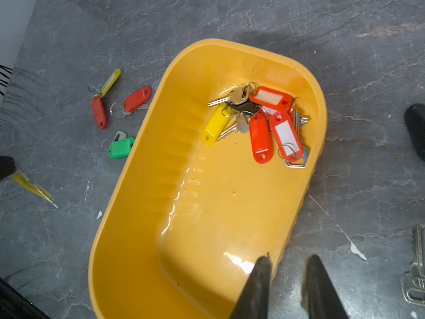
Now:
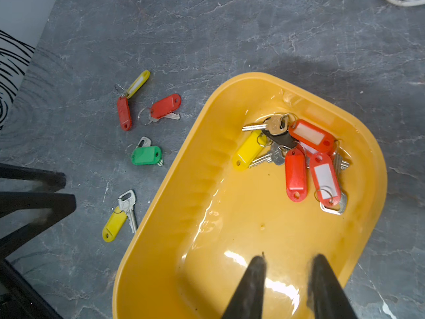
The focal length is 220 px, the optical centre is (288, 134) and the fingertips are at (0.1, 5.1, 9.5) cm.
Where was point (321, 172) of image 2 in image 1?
[282, 130]
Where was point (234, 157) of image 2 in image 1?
[203, 133]
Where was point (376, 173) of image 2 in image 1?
[321, 114]
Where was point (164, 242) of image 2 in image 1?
[138, 220]
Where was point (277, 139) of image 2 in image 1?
[240, 108]
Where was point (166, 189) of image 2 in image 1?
[131, 167]
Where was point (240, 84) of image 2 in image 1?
[195, 53]
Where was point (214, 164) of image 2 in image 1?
[182, 141]
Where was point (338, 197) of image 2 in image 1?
[300, 152]
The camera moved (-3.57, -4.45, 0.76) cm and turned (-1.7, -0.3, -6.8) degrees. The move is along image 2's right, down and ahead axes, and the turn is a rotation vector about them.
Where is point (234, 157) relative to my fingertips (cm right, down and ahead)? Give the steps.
In image 1: (203, 133)
Lens distortion: small
With the camera's turn undone = (203, 133) rotated by (1.7, 0.3, 6.8) degrees = (205, 117)
Shift in y = 117 − 157 = -40 px
Pixels from centre = 117 − 134 = -17 px
Depth = (focal length × move down − pixels from centre × move ahead) ÷ shift = (220 × (-4.45) − (-17) × 0.76) ÷ (-40) = (-979 − (-12.92)) ÷ (-40) = -966.08 ÷ (-40) = 24.2 cm
Right of the camera ≈ -5.8 cm
Down from the camera ≈ 2.4 cm
From the fingertips = (right, down, depth) − fingertips = (-5.8, 2.4, 24.2) − (0.1, 5.1, 9.5) = (-5.9, -2.7, 14.7) cm
Is that point where the fingertips would close? no
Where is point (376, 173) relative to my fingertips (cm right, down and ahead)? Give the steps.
In image 1: (321, 114)
Lens distortion: small
With the camera's turn undone = (321, 114) rotated by (1.7, 0.3, 6.8) degrees = (325, 112)
Shift in y = 112 − 173 = -61 px
Pixels from centre = 112 − 134 = -22 px
Depth = (focal length × move down − pixels from centre × move ahead) ÷ shift = (220 × (-4.45) − (-22) × 0.76) ÷ (-61) = (-979 − (-16.72)) ÷ (-61) = -962.28 ÷ (-61) = 15.8 cm
Right of the camera ≈ 6.3 cm
Down from the camera ≈ 2.6 cm
From the fingertips = (right, down, depth) − fingertips = (6.3, 2.6, 15.8) − (0.1, 5.1, 9.5) = (6.2, -2.5, 6.3) cm
Is that point where the fingertips would close? no
